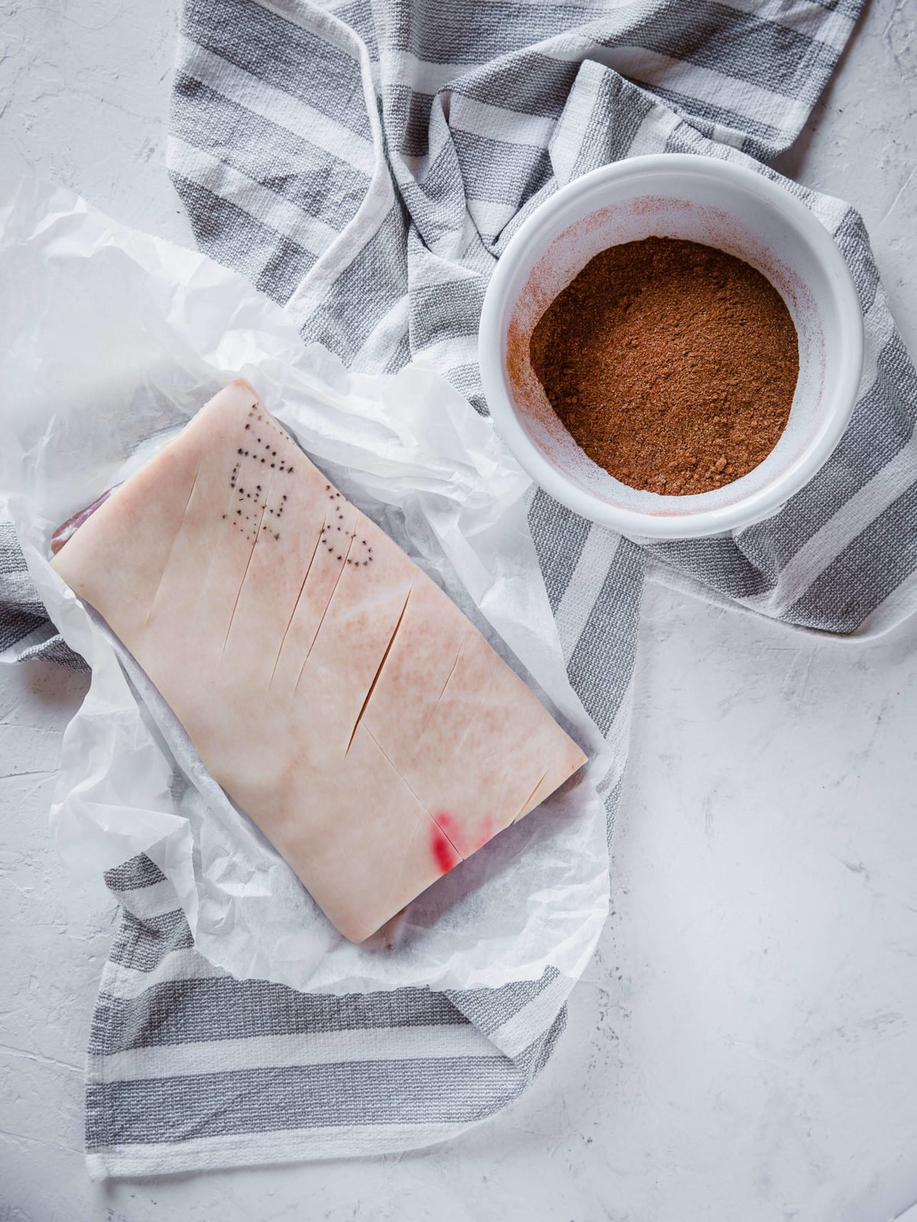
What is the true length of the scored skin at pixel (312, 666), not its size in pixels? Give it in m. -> I'd put the scored skin at pixel (312, 666) at 0.198 metres.
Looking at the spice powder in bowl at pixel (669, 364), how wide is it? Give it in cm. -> Close to 10.0 centimetres.
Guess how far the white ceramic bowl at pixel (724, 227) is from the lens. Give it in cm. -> Depth: 43.5 centimetres.
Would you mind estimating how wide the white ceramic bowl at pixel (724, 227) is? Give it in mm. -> About 144 millimetres, judging by the image.
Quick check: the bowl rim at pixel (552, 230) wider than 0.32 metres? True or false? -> False.
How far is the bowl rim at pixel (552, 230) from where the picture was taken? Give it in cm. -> Its depth is about 42.8 centimetres.
